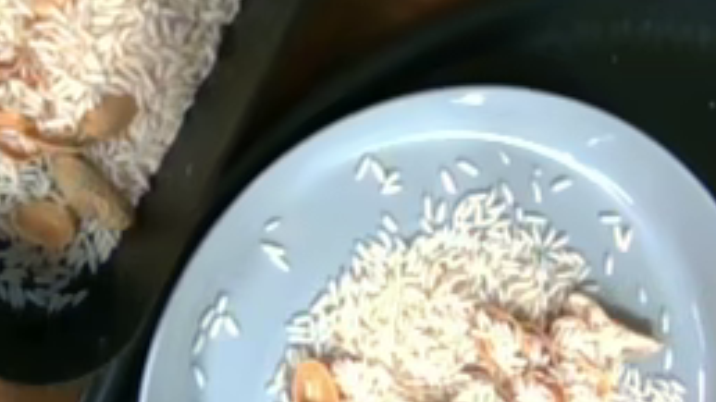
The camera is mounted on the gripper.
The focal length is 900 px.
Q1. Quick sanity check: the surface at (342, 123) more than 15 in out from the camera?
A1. No

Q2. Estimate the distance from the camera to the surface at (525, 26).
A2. Around 10.6 in

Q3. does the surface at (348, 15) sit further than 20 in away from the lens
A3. No

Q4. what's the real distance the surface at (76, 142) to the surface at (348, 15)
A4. Around 3.4 in

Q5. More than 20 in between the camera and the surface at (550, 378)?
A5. No

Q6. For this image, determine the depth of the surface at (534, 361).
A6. Around 10.9 in

